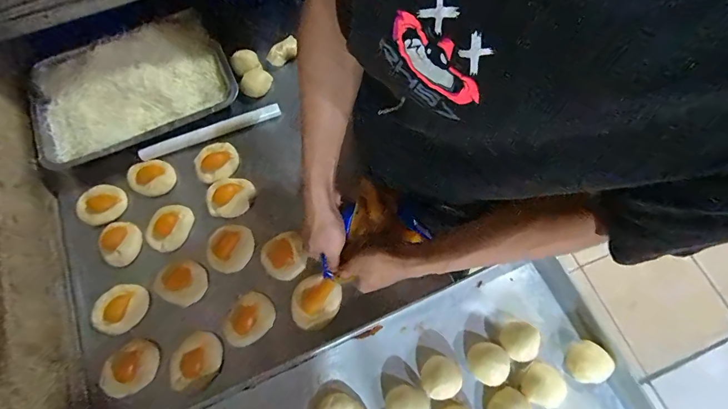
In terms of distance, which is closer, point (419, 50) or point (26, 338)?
point (419, 50)

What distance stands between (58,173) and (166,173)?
7.07 inches

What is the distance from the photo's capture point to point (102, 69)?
64.4cm

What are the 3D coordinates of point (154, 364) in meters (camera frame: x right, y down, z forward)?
(-0.310, 0.237, 0.523)

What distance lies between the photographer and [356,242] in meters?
0.485

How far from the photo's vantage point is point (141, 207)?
23.58 inches

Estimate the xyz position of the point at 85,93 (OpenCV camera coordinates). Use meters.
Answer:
(-0.498, -0.200, 0.634)

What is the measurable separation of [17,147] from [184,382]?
1.542 feet

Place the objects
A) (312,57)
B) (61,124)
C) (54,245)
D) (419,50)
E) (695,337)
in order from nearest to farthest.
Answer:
1. (419,50)
2. (312,57)
3. (54,245)
4. (61,124)
5. (695,337)

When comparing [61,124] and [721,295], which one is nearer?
[61,124]

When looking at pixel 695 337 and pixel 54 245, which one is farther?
pixel 695 337

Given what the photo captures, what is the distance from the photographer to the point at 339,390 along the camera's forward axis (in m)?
0.499

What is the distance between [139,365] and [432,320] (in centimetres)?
43.8

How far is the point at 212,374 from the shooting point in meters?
0.512

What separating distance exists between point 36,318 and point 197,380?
0.774 feet

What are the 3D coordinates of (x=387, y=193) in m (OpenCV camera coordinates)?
(0.032, -0.016, 0.488)

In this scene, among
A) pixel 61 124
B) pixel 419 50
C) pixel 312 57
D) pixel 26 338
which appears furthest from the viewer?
pixel 61 124

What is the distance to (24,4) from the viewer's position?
56.4cm

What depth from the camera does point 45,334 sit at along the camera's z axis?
0.494 metres

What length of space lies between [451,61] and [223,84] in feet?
1.876

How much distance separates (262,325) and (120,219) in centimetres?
31.2

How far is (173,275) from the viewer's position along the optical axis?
55.1 cm

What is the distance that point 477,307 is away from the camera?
53.5cm
